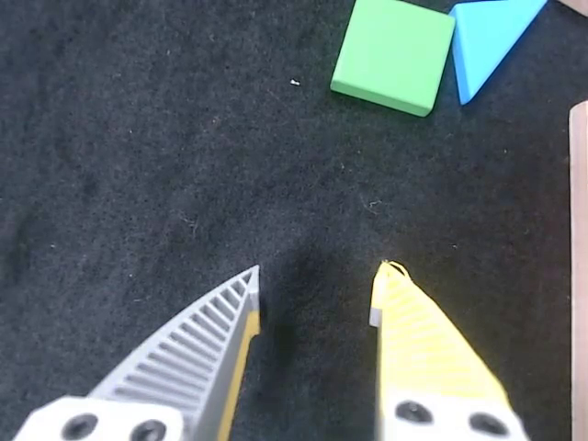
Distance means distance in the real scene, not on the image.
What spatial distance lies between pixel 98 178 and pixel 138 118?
0.03 metres

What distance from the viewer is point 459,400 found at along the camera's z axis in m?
0.07

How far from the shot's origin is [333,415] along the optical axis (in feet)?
0.44

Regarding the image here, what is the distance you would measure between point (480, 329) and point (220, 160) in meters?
0.10

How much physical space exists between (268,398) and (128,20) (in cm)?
13.9

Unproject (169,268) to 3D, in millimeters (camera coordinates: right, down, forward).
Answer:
(-42, 16, 139)

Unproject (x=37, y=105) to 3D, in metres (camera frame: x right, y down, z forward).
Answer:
(-0.090, -0.040, 0.145)

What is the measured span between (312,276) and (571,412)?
0.10 metres

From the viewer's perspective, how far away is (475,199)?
14.2cm

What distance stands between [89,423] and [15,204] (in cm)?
10.1

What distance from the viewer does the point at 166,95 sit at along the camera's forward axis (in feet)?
0.48

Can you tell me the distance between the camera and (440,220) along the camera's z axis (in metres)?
0.14

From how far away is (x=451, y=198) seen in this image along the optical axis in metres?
0.14

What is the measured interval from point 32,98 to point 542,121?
0.18m

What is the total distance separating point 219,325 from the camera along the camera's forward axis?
0.332 ft

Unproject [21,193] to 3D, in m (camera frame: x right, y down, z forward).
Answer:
(-0.093, -0.009, 0.142)

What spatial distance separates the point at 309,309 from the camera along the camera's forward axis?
0.14 m

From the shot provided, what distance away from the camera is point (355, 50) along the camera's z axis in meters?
0.14
